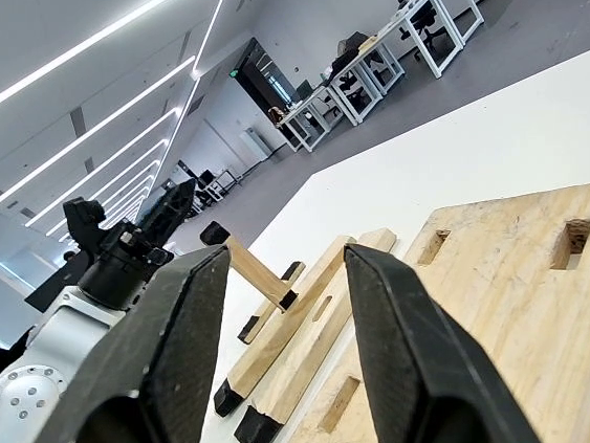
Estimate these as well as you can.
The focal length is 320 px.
**Question:** Would you say point x=518, y=168 is behind point x=202, y=252, depth-wise, from the camera's view? Yes or no?
**Answer:** yes

**Question:** Calculate the distance from point x=133, y=324 to point x=322, y=302. I need it in inches. Leave out the unit.
**Answer:** 10.7

**Question:** Find which of point x=215, y=341 and point x=133, y=324 lies farther from the camera.
**Answer:** point x=215, y=341

**Question:** Do you think point x=401, y=287 or point x=311, y=432 is closer to the camera?
**Answer:** point x=401, y=287

**Question:** Is point x=322, y=302 less than 7 inches out from the lens? Yes or no?
**Answer:** no

**Question:** If I drew a straight line from point x=401, y=287 to point x=215, y=341, how long would it be in inches? Leave out the unit.
**Answer:** 2.0

